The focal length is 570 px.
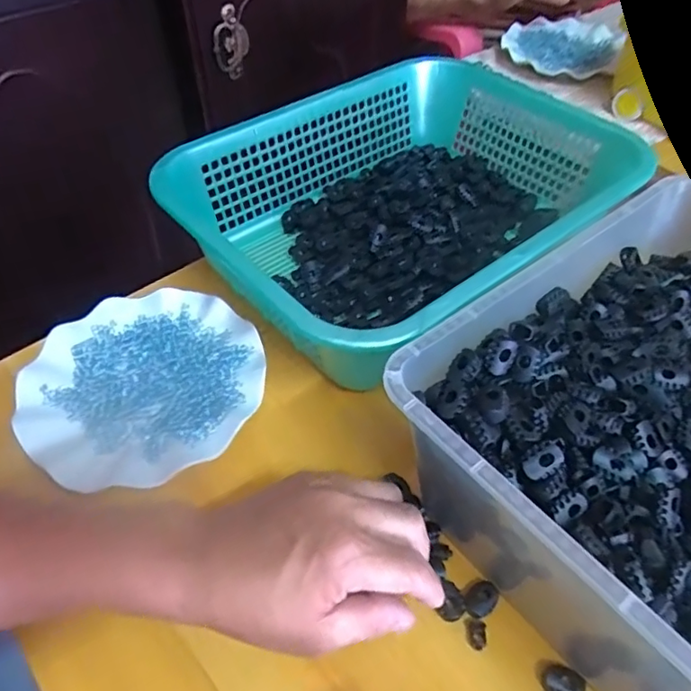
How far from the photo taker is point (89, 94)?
707 millimetres

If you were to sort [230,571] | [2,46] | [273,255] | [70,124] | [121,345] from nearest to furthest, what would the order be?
[230,571]
[121,345]
[273,255]
[2,46]
[70,124]

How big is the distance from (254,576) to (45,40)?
65.6 cm

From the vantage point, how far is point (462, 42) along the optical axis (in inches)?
37.47

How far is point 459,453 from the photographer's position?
26.5 centimetres

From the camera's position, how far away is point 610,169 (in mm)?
551

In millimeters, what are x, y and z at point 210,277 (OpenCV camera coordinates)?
(-134, -67, 568)

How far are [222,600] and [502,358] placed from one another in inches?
7.49

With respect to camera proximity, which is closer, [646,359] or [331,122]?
[646,359]

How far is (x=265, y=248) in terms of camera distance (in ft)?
1.877

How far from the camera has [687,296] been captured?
1.257 ft

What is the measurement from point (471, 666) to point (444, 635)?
0.022 meters

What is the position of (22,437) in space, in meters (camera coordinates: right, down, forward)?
(-0.227, 0.065, 0.403)

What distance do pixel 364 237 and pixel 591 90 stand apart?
0.488 meters

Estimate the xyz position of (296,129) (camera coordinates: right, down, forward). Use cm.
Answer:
(-4.9, -21.7, 57.5)

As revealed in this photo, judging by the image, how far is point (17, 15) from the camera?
610 millimetres

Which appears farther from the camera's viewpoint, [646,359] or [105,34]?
[105,34]

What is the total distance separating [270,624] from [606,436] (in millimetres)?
207

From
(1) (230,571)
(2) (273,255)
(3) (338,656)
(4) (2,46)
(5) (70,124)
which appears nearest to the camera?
(1) (230,571)

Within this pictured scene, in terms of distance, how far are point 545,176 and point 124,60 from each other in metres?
0.522

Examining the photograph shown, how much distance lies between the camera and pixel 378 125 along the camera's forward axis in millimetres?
643

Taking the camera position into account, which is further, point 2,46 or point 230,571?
point 2,46

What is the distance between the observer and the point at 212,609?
275 mm
